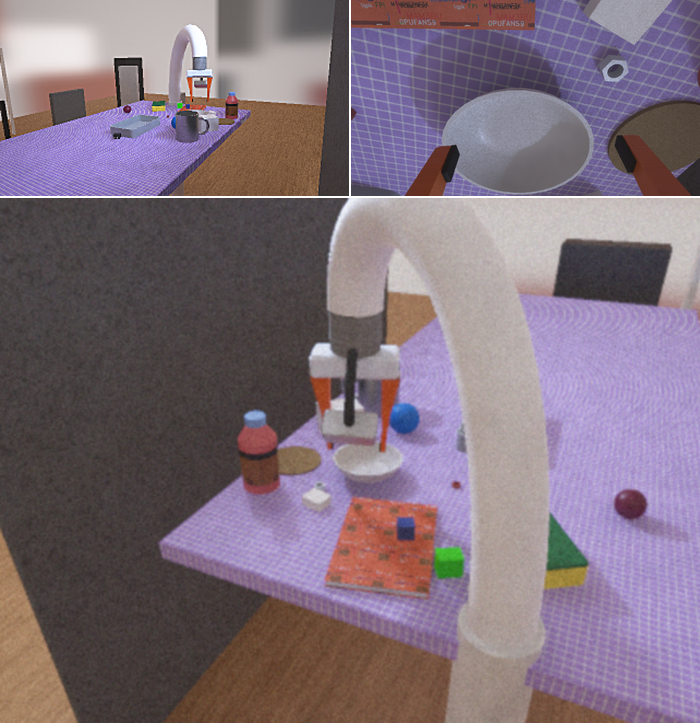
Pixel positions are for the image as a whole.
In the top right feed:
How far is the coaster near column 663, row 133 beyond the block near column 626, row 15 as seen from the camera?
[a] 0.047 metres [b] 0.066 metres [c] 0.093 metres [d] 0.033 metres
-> b
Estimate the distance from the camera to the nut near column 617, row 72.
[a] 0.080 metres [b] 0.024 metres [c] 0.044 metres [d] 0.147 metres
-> d
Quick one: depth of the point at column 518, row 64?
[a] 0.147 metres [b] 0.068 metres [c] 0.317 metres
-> a
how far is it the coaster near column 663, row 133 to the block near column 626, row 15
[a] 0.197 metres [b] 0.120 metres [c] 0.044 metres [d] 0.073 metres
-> b
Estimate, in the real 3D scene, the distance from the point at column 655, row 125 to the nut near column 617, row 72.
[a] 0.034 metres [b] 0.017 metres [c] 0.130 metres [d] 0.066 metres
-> d
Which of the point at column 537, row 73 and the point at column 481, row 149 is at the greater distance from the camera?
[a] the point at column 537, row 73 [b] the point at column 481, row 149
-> b
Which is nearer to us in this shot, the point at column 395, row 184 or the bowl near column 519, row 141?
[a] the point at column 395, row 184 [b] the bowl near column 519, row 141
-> b
